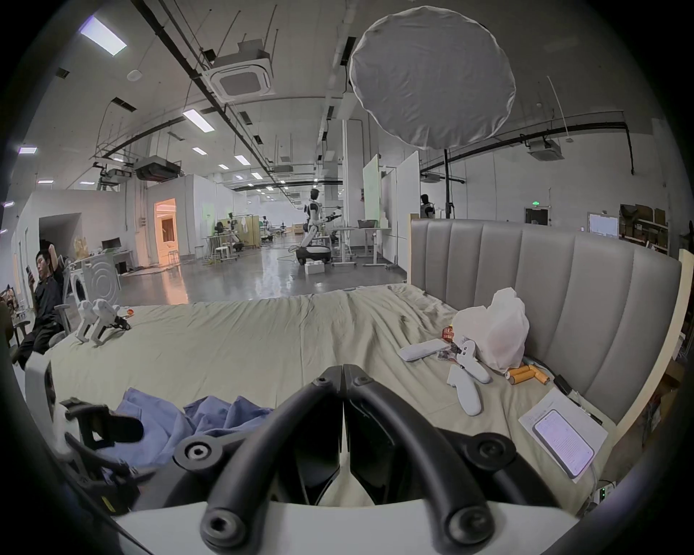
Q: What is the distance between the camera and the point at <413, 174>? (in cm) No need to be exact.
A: about 244 centimetres
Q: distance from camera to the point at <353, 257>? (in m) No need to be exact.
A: about 4.75 metres
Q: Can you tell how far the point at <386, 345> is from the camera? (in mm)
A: about 552 millimetres
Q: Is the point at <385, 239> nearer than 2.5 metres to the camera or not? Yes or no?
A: no
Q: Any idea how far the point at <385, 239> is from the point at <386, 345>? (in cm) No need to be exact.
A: about 367 centimetres
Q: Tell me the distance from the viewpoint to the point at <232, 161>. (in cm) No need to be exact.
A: about 609 centimetres
